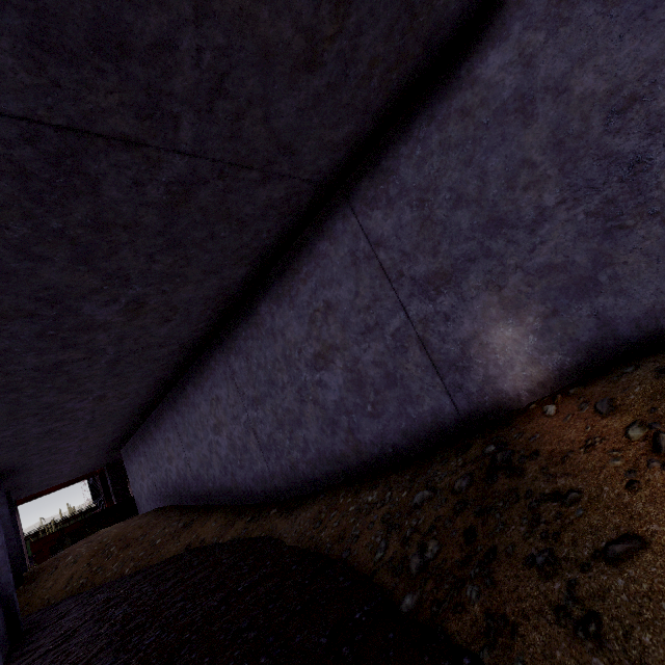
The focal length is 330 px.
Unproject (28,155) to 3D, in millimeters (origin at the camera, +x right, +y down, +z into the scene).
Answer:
(-1937, -1129, 2119)

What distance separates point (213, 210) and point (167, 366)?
15.6 ft

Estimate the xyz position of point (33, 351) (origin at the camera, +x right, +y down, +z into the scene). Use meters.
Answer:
(-3.83, 0.25, 4.26)

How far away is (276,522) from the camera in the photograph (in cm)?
512

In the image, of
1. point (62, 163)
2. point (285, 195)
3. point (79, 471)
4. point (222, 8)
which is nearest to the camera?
point (222, 8)

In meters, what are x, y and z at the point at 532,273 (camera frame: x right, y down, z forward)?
(1.60, -0.47, 2.65)

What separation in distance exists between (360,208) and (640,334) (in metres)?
2.69

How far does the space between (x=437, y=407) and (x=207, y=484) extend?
23.0 feet

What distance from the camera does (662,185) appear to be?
208 cm

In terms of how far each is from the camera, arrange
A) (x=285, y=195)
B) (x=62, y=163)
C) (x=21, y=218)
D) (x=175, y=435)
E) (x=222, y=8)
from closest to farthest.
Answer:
(x=222, y=8) → (x=62, y=163) → (x=21, y=218) → (x=285, y=195) → (x=175, y=435)

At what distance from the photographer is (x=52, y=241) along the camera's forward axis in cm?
281

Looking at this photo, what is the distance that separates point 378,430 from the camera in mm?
4043

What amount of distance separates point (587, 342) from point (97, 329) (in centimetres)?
541

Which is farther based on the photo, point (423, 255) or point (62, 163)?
point (423, 255)

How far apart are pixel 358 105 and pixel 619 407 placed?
2.96 m

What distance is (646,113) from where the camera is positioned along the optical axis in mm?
2082

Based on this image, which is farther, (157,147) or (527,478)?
(157,147)

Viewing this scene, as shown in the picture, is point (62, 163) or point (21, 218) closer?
point (62, 163)

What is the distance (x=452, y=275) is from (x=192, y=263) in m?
2.94

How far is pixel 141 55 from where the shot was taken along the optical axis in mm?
1896

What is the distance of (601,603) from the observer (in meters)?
1.28

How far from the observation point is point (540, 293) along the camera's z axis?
2.63 m

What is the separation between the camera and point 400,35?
2.46 m
